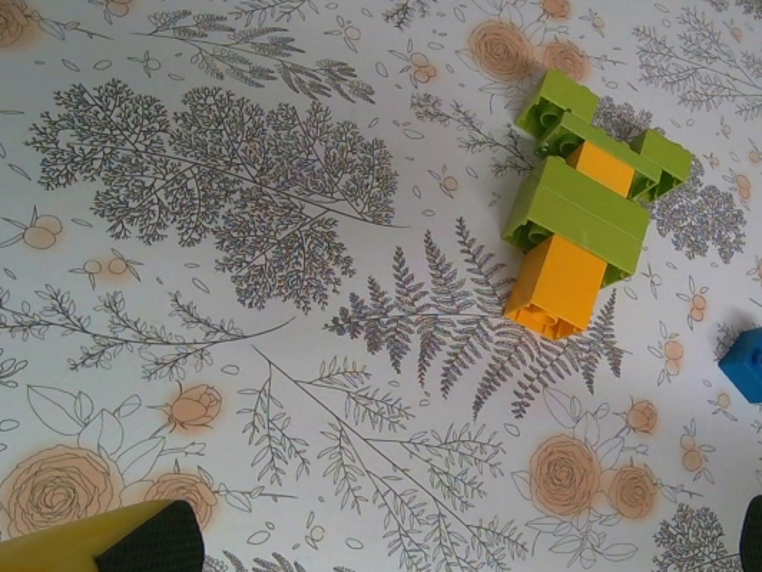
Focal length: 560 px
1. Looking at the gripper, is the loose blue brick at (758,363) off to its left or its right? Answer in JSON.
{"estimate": "right"}
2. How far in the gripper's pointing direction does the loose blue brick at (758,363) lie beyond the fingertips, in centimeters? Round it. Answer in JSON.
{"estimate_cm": 20}
